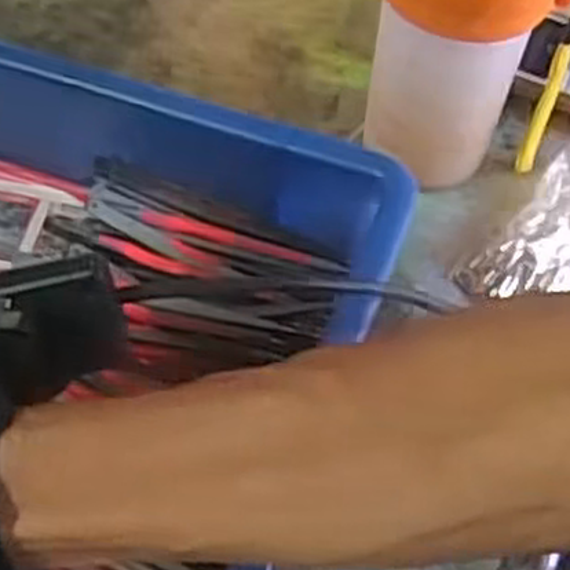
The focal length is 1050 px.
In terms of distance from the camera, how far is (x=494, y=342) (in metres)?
0.256

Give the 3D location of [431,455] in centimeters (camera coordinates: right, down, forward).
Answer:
(3.5, 4.1, 25.3)

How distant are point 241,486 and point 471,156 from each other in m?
0.266

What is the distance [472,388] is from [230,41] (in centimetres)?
33.6

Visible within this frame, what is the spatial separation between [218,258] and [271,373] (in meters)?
0.162

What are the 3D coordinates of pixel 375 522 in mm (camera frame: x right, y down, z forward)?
(22, 57, 254)

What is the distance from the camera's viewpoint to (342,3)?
563mm

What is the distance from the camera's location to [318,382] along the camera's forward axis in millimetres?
257

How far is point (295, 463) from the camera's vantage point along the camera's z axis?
0.255m

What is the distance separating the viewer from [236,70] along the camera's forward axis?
533mm

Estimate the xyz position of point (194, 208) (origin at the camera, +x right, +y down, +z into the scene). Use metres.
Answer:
(-0.037, -0.032, 0.436)

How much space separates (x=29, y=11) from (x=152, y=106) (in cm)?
16.0

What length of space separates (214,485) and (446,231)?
0.848 feet

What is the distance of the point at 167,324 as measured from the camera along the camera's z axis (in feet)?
1.289

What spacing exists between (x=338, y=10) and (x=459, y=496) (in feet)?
1.202

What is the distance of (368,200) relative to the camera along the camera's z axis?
41.6cm

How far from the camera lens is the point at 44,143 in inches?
18.35

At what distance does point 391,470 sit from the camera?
0.254 metres
